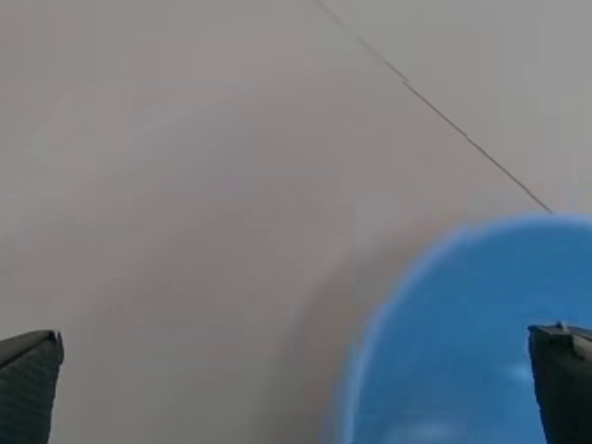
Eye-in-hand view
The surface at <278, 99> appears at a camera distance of 0.227m.
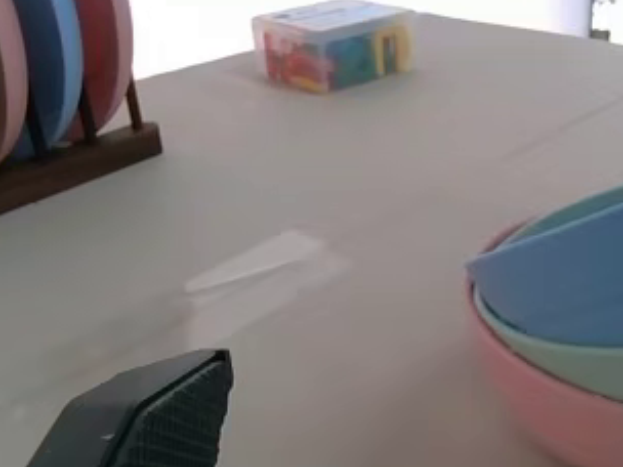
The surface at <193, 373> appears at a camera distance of 0.093m.
